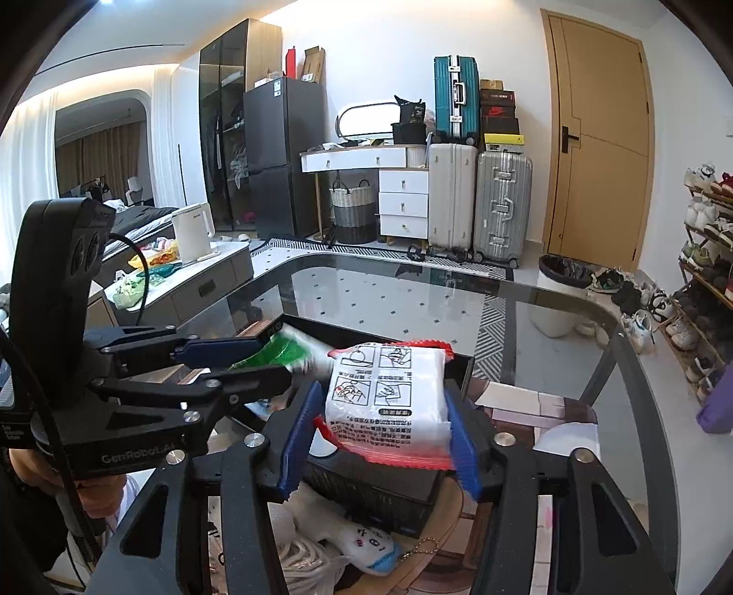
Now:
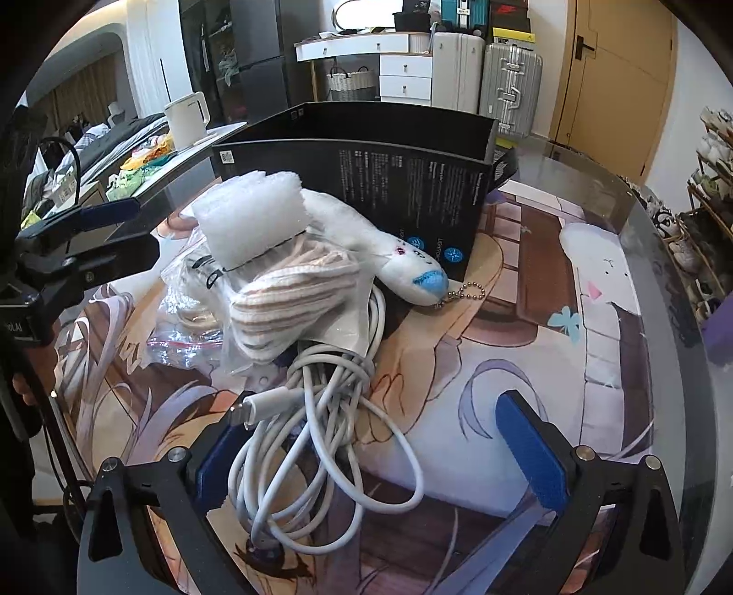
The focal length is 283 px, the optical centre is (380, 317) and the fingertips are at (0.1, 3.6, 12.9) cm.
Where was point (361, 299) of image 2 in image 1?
[327, 583]
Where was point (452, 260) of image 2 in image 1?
[408, 532]
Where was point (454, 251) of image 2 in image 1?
[408, 529]
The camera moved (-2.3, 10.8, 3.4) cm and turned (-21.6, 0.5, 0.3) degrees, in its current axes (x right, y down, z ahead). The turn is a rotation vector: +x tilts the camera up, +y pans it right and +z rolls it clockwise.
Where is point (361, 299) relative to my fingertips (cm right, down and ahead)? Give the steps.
Same point in image 1: (327, 583)
Lens distortion: too large to triangulate
Depth ≈ 11.5 cm
Right of the camera = (x - centre x) * depth / focal length = (361 - 380) * 11.5 / 283 = -0.8 cm
Down from the camera = (y - centre y) * depth / focal length = (299 - 317) * 11.5 / 283 = -0.7 cm
From the fingertips = (right, down, depth) - fingertips = (-0.8, -0.7, 11.5) - (0.1, 3.6, 12.9) = (-0.9, -4.3, -1.4) cm
Between the fingers? no
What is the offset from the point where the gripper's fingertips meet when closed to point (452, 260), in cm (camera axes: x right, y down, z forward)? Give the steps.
Same point in image 1: (408, 532)
Lens distortion: too large to triangulate
Depth ≈ 15.2 cm
Right of the camera ≈ 4.0 cm
Down from the camera ≈ -3.2 cm
From the fingertips = (right, down, depth) - fingertips = (4.0, -3.2, 15.2) - (0.1, 3.6, 12.9) = (3.9, -6.8, 2.3) cm
Between the fingers? no
